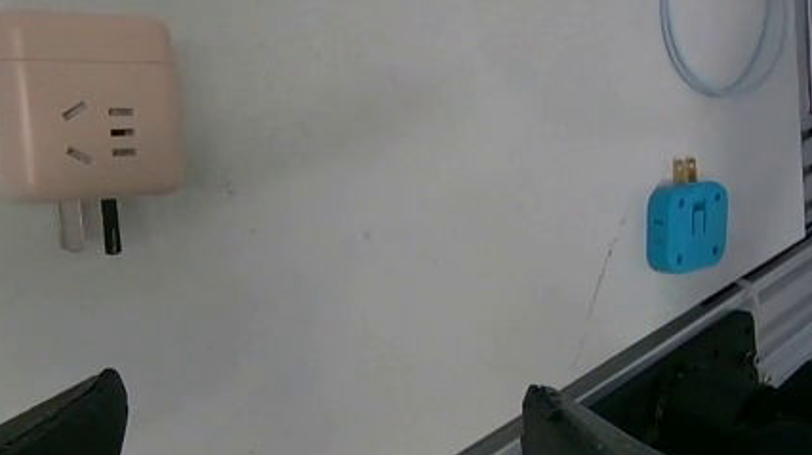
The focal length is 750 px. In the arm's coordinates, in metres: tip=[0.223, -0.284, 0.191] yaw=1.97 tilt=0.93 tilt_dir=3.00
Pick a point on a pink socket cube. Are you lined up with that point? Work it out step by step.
Pink socket cube: at (82, 105)
Going straight down, the gripper lands at: (84, 305)
Error right in the image ≈ -0.013 m
Error up in the image ≈ 0.070 m
Image right, in the arm's axes = (cos(yaw), sin(yaw)) = (cos(1.97), sin(1.97)) = (-0.389, 0.921)
Image up, in the arm's axes = (-sin(yaw), cos(yaw)) = (-0.921, -0.389)
Move = error right × image right + error up × image up = -0.013 × (-0.389, 0.921) + 0.070 × (-0.921, -0.389) = (-0.059, -0.039) m
Goal = tip + move = (0.223, -0.284) + (-0.059, -0.039) = (0.164, -0.323) m
Length of the move = √((-0.059)² + (-0.039)²) = 0.071 m
Lined up (within 0.02 m)? 0.071 ≥ 0.02, so no
